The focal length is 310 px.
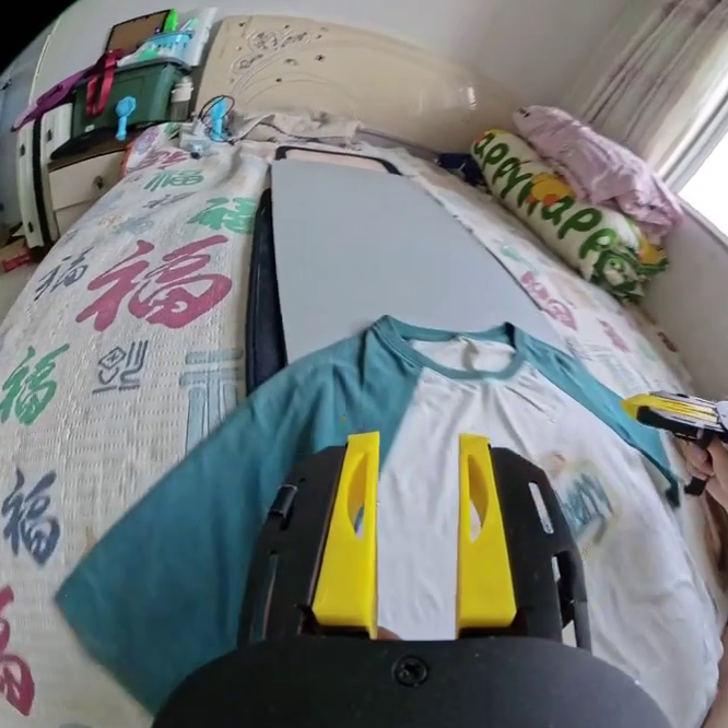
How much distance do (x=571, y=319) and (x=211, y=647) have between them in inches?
34.25

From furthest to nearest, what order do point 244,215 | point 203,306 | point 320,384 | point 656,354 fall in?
point 656,354 → point 244,215 → point 203,306 → point 320,384

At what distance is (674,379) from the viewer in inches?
30.80

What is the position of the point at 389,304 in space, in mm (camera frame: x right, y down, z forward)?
(36, -87, 450)

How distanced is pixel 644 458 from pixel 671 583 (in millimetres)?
225

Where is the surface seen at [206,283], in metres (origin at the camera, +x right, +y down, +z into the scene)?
(-0.231, -0.124, 0.425)

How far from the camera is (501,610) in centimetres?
4.7

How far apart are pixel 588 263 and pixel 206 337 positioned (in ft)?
4.27

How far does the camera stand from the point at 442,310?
475mm

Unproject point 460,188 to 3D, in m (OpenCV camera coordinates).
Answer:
(0.407, -0.837, 1.295)

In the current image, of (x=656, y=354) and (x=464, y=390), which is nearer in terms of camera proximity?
(x=464, y=390)

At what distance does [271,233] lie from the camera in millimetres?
540

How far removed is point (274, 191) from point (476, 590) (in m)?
0.81

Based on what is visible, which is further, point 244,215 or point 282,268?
point 244,215

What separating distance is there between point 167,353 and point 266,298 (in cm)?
14.4

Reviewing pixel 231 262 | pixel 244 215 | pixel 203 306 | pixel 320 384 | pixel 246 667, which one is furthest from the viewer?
pixel 244 215

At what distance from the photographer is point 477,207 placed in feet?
3.74

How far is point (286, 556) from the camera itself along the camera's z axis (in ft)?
0.22

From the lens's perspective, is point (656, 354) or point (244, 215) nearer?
point (244, 215)

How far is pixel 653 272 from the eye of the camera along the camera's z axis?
105.9cm

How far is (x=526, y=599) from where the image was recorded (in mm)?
48

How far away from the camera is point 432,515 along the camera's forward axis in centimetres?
25.0

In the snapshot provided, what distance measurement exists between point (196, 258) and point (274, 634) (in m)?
0.54
